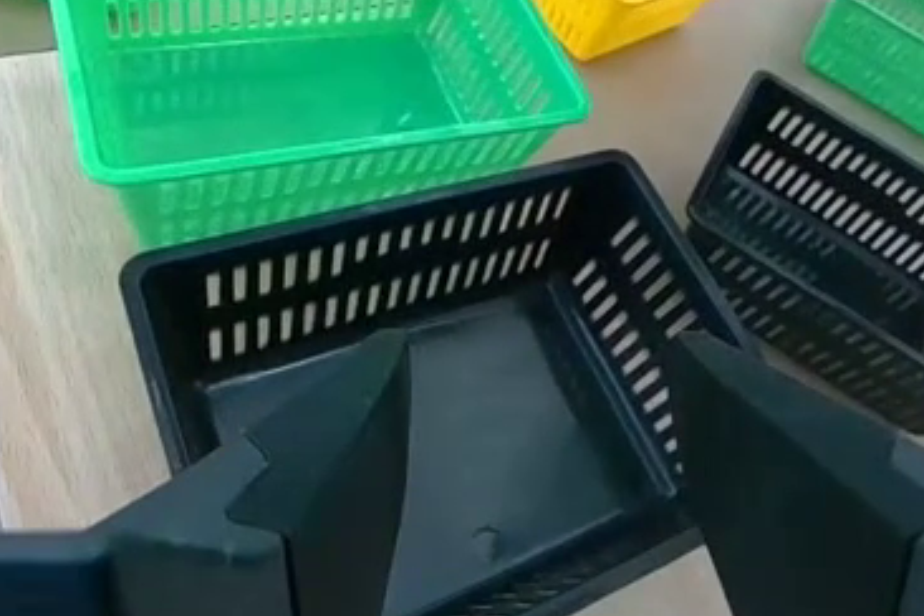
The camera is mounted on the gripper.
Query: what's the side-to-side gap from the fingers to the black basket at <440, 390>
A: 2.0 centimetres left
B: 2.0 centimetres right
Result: A: 2.0 centimetres left
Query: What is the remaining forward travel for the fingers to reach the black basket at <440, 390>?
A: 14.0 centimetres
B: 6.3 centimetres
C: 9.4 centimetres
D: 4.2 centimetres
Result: A: 14.0 centimetres
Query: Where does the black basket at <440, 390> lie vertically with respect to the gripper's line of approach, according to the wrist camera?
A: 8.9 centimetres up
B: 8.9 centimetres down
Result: B: 8.9 centimetres down
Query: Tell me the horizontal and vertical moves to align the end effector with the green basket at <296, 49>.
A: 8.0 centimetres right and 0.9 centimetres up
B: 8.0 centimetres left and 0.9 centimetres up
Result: B: 8.0 centimetres left and 0.9 centimetres up
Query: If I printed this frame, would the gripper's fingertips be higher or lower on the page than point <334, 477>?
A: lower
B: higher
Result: B: higher
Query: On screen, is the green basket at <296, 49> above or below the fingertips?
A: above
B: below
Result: A: above
